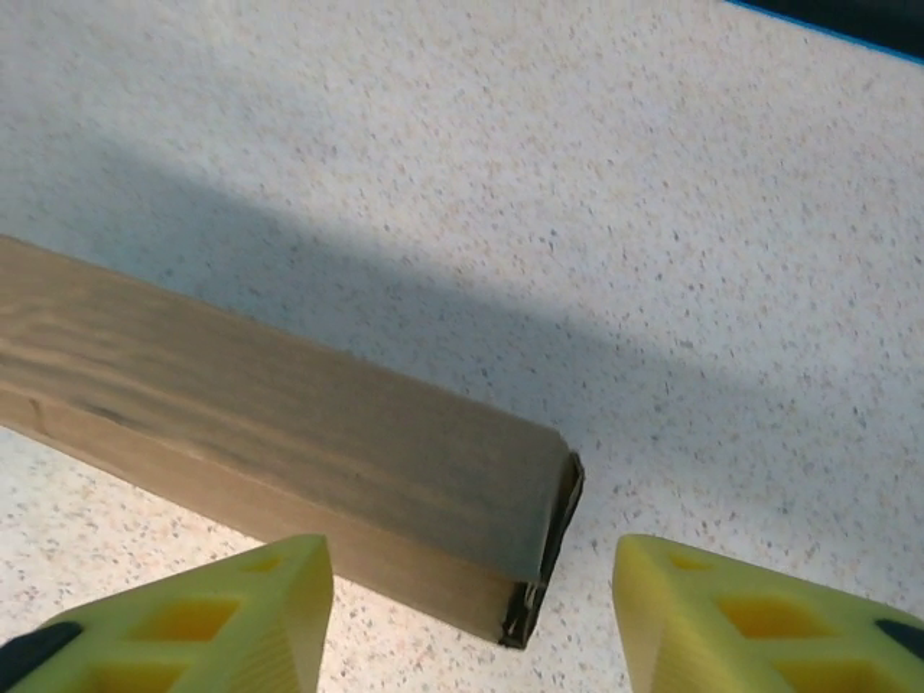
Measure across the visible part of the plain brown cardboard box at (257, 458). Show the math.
Real span ≈ 5.6 cm
Edge pixels: (232, 527), (301, 340)
Span in the image = √((301 − 232)² + (527 − 340)²) = 199 px
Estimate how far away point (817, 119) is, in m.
0.39
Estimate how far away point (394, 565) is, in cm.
13.6
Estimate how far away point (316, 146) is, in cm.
40.7
